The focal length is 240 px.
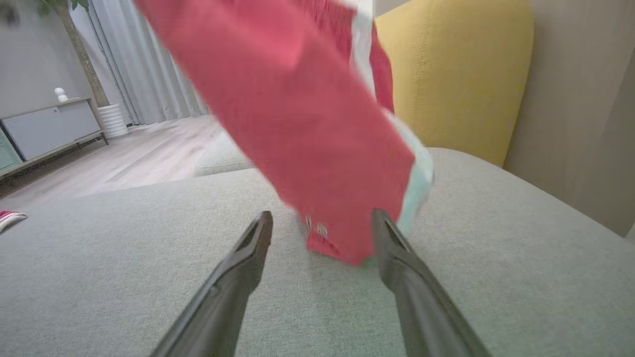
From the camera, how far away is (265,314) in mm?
197

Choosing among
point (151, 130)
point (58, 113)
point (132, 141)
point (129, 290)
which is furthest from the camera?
point (151, 130)

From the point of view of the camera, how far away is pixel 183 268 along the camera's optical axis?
242mm

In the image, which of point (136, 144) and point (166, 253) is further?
point (136, 144)

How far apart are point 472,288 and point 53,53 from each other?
3.873m

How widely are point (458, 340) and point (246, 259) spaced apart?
0.064 metres

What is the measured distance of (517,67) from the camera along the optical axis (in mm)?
547

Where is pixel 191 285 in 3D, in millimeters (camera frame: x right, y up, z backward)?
(-117, -81, -224)

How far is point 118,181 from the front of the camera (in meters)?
1.556

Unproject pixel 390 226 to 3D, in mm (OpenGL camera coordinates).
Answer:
(28, -11, -94)

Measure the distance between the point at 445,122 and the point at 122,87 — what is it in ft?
13.696

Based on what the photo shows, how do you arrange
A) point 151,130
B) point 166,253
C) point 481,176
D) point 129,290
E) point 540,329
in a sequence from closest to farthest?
point 540,329 → point 129,290 → point 166,253 → point 481,176 → point 151,130

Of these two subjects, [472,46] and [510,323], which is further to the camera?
[472,46]

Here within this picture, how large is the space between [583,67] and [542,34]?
0.417 feet

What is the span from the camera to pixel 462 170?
15.49 inches

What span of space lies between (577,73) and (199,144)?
91.02 inches

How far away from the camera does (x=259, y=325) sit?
191 millimetres

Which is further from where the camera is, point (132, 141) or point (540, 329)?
point (132, 141)

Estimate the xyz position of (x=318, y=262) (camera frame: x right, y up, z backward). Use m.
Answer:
(0.000, -0.062, -0.237)

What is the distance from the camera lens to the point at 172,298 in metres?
0.214

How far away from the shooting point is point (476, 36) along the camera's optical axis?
511 mm

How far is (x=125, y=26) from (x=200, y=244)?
4.150m

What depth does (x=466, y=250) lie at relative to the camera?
0.778 ft
